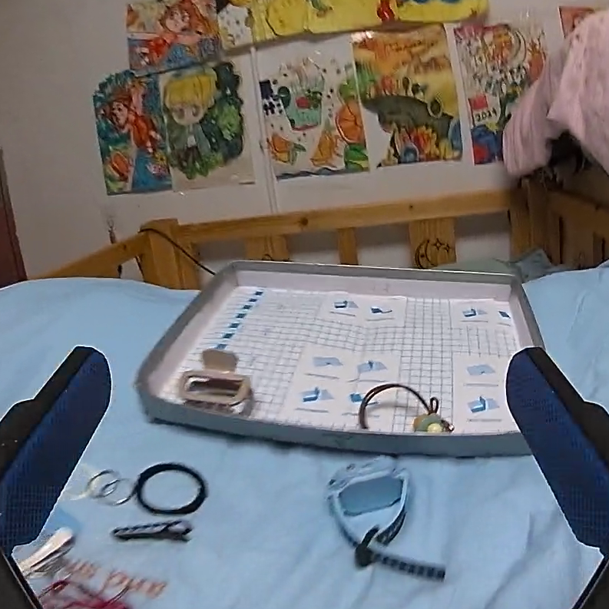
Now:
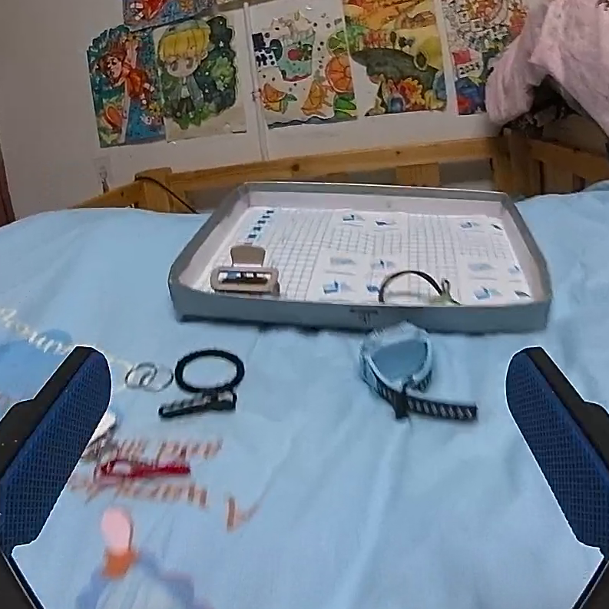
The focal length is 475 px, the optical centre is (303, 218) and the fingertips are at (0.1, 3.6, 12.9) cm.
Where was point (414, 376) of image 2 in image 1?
[380, 525]
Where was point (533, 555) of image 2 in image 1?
out of view
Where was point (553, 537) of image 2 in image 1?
out of view
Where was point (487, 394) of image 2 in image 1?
[462, 545]
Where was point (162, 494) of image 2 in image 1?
out of view
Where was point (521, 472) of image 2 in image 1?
out of view
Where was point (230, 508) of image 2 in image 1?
out of view
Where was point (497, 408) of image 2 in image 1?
[469, 567]
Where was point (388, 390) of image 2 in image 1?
[350, 538]
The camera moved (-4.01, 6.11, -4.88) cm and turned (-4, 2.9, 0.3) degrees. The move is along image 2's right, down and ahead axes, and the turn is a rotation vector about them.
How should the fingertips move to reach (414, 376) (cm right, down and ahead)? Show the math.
Match in image 1: (380, 525)
Lens distortion: too large to triangulate
Depth ≈ 31.0 cm
Right of the camera ≈ 7.7 cm
Down from the camera ≈ 11.0 cm
Offset = (right, down, depth) - fingertips = (7.7, 11.0, 31.0) - (0.1, 3.6, 12.9) = (7.6, 7.4, 18.1) cm
Between the fingers? no
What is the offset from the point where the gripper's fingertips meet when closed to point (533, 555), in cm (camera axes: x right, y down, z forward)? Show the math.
Match in image 1: out of view, so can't triangulate
Depth ≈ 15.0 cm
Right of the camera ≈ 10.1 cm
Down from the camera ≈ 14.8 cm
Offset = (right, down, depth) - fingertips = (10.1, 14.8, 15.0) - (0.1, 3.6, 12.9) = (10.0, 11.2, 2.1) cm
Between the fingers? no
